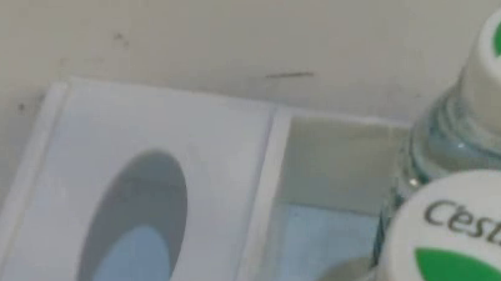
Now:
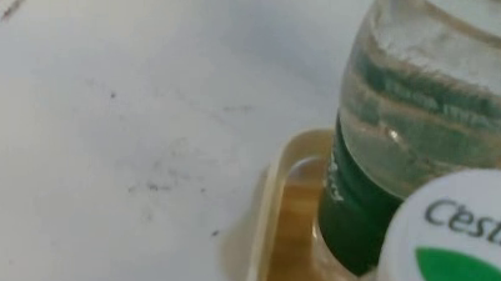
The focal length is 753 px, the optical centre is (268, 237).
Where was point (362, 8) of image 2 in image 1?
out of view
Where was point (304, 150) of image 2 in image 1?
out of view
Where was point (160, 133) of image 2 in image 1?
out of view
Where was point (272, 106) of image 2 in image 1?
out of view
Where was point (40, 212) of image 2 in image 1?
out of view
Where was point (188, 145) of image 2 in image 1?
out of view
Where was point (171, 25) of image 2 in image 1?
out of view
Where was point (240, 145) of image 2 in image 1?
out of view
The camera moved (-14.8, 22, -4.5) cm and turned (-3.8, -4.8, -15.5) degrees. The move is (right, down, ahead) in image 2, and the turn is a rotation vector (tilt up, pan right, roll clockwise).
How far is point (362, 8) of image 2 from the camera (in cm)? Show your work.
Match in image 1: out of view, so can't triangulate
Depth by eye ≈ 37.3 cm
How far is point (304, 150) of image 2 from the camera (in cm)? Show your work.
Match in image 1: out of view, so can't triangulate
Depth by eye ≈ 32.8 cm
